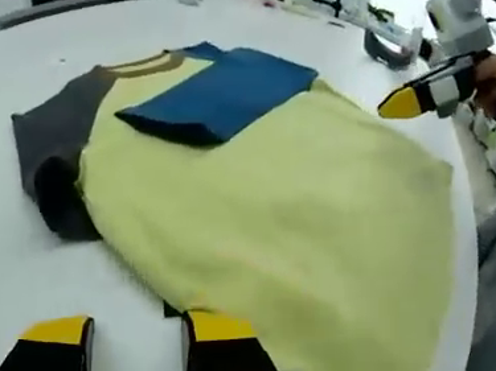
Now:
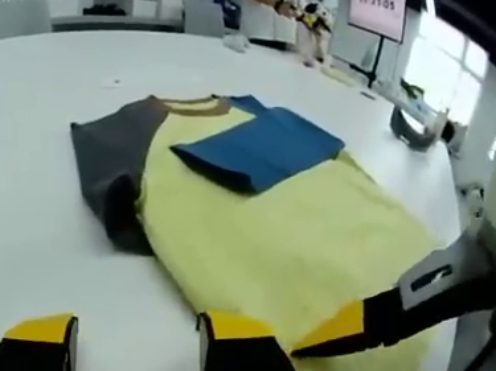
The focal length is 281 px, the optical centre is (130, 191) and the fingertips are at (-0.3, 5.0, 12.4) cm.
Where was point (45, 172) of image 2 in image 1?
out of view
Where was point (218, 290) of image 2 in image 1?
[184, 260]
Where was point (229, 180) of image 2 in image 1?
[185, 134]
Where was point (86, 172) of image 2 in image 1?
[27, 161]
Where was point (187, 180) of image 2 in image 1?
[136, 145]
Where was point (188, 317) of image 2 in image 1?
[149, 301]
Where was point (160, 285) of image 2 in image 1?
[113, 270]
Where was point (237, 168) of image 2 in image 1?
[191, 120]
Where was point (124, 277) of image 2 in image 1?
[75, 269]
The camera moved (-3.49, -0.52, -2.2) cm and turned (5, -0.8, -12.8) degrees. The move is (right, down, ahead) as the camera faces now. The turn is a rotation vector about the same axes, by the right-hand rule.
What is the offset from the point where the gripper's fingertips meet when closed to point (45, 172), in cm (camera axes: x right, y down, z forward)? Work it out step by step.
In image 1: out of view, so can't triangulate
Depth ≈ 23.8 cm
Right of the camera ≈ -7.4 cm
Down from the camera ≈ -1.7 cm
From the fingertips = (right, down, depth) - fingertips = (-7.4, -1.7, 23.8) - (-0.3, 5.0, 12.4) = (-7.1, -6.7, 11.4) cm
Between the fingers? no
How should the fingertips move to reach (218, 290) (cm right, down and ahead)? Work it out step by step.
In image 1: (184, 260)
Lens distortion: too large to triangulate
Depth ≈ 15.8 cm
Right of the camera ≈ 5.4 cm
Down from the camera ≈ 6.0 cm
From the fingertips = (right, down, depth) - fingertips = (5.4, 6.0, 15.8) - (-0.3, 5.0, 12.4) = (5.7, 1.0, 3.4) cm
Between the fingers? no
